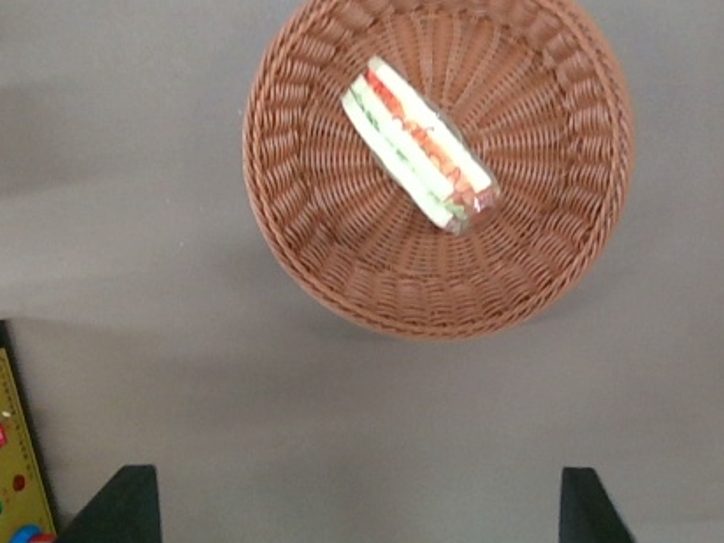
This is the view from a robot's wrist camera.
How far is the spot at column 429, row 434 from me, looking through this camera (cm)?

63.6 cm

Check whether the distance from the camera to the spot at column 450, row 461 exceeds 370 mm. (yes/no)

yes

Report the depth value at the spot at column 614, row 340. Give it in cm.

59.7 cm

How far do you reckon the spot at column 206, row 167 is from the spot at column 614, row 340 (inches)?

15.2 in

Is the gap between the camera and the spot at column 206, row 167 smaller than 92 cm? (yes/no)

yes

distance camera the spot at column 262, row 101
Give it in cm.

50.5 cm

